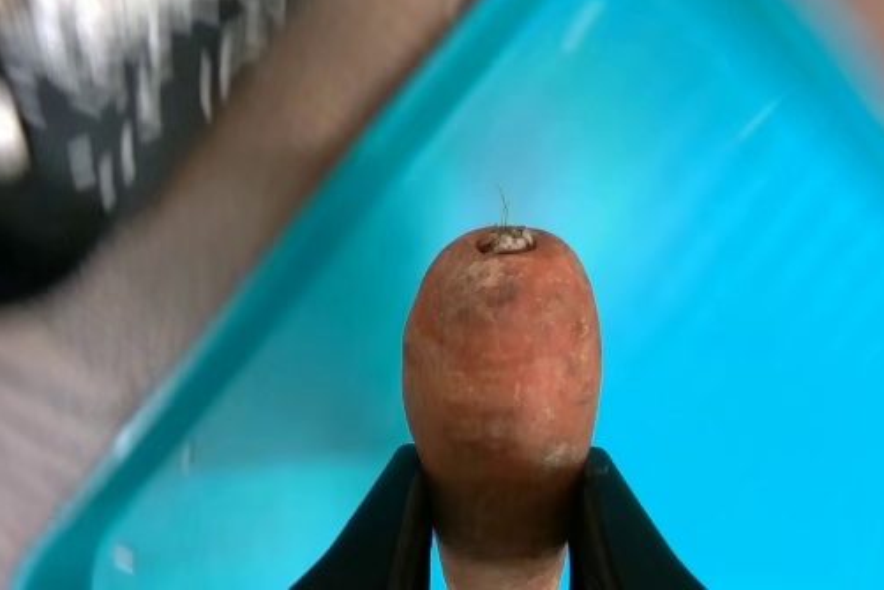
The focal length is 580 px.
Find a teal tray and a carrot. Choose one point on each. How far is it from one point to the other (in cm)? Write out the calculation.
Teal tray: at (830, 424), depth ~ 22.8 cm
Carrot: at (501, 377), depth ~ 7.3 cm
Difference in the image plane ~ 14.0 cm
Depth difference = 22.8 - 7.3 = 15.5 cm
Straight-line distance = sqrt(difference in the image plane**2 + depth difference**2) = sqrt(14.0**2 + 15.5**2) = 20.9 cm
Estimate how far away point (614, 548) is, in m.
0.062
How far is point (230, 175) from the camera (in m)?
0.161
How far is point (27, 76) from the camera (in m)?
0.142
